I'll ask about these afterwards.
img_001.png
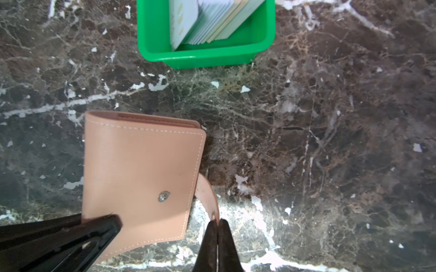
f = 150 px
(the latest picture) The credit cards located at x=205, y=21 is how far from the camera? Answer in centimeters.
11.3

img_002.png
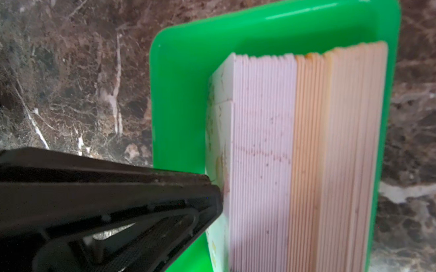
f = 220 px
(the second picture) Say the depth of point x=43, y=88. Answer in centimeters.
23.2

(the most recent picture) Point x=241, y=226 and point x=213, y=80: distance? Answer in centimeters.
7.0

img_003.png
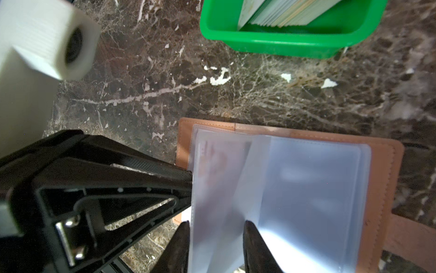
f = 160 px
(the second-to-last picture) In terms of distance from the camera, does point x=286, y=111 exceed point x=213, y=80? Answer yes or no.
no

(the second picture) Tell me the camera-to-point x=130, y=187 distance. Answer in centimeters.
7.7

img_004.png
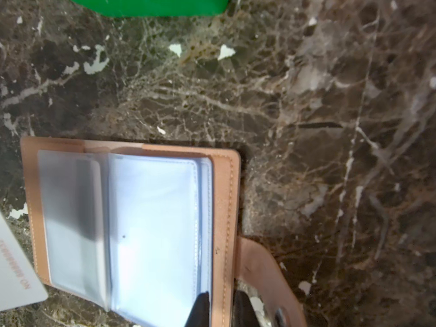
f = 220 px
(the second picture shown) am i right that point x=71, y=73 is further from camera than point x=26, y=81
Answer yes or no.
no

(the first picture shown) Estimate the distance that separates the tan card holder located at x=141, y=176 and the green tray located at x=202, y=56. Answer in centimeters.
8.9

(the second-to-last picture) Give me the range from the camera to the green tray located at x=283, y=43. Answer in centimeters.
8.8

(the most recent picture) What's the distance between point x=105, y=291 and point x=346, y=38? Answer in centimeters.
17.9

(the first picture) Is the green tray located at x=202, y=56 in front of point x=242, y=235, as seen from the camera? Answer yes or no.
yes

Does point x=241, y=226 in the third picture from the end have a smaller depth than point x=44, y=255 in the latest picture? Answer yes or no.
yes

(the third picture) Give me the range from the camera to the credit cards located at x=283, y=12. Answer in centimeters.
10.6

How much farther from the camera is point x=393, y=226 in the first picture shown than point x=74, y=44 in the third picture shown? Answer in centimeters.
5.2

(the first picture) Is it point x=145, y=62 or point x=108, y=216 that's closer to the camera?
point x=108, y=216

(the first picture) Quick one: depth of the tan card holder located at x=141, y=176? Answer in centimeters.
10.6

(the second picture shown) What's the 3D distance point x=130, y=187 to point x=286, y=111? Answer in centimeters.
6.0

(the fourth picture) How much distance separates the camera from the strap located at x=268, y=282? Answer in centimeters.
8.9

